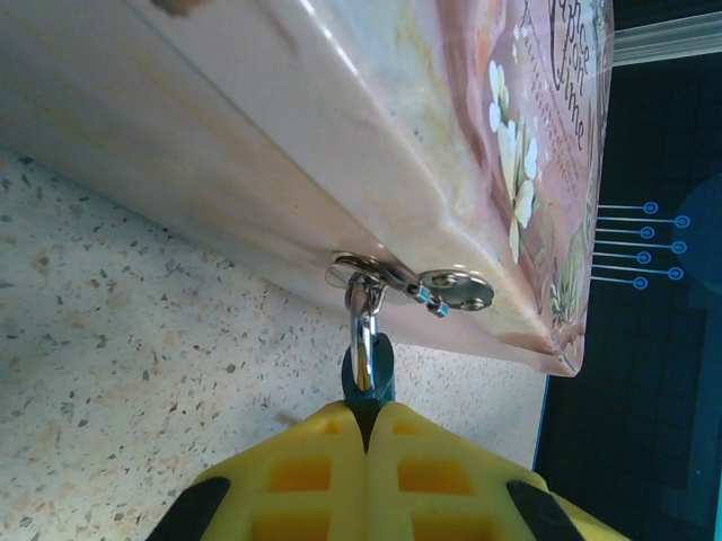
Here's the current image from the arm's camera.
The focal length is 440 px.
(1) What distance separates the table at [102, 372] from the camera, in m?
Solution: Maybe 0.117 m.
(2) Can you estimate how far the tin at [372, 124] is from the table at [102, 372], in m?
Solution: Around 0.105 m, point to point.
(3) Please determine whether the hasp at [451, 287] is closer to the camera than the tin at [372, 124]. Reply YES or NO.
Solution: NO
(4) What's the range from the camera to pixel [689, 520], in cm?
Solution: 53.5 cm.
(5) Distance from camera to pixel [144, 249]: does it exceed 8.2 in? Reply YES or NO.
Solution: NO
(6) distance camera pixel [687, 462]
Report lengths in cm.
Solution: 54.8 cm, roughly.
